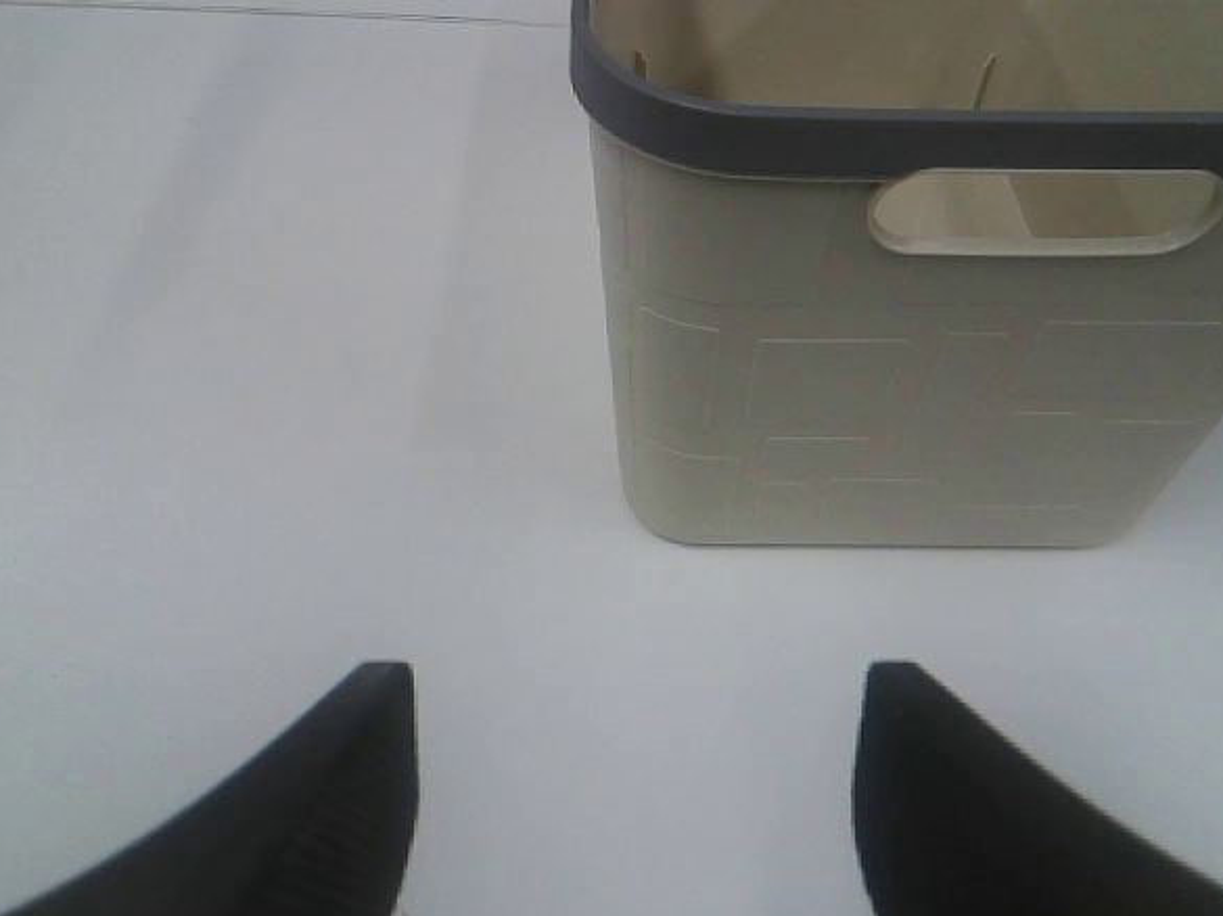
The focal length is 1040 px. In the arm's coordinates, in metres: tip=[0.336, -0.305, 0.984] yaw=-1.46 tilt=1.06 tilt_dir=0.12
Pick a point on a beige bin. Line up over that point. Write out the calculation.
Beige bin: at (908, 356)
Spot straight below the gripper: below the image
Error right in the image: about 0.075 m
Error up in the image: about 0.149 m
Image right, in the arm's axes = (cos(yaw), sin(yaw)) = (cos(-1.46), sin(-1.46)) = (0.111, -0.994)
Image up, in the arm's axes = (-sin(yaw), cos(yaw)) = (0.994, 0.111)
Move = error right * image right + error up * image up = 0.075 * (0.111, -0.994) + 0.149 * (0.994, 0.111) = (0.156, -0.058) m
Target = tip + move = (0.336, -0.305) + (0.156, -0.058) = (0.492, -0.363) m
Distance to move = sqrt(0.156^2 + (-0.058)^2) = 0.166 m
Already lined up (within 0.02 m)? 0.166 >= 0.02, so no
